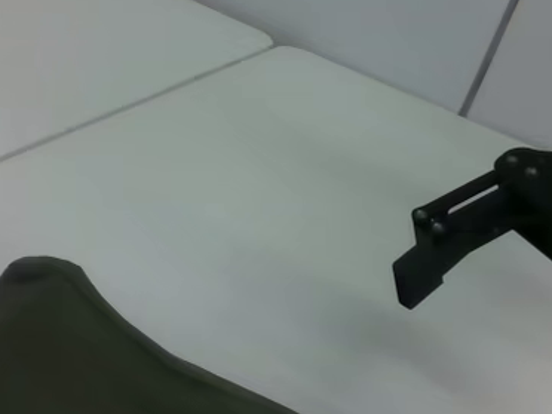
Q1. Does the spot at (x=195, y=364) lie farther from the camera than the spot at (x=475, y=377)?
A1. No

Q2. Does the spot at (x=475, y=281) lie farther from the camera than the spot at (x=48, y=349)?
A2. Yes

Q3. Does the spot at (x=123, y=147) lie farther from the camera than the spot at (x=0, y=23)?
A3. No

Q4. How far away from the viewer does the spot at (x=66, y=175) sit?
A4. 21.1 inches

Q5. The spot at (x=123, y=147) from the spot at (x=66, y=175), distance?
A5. 2.7 inches

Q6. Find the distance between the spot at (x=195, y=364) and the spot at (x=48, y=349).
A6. 2.7 inches

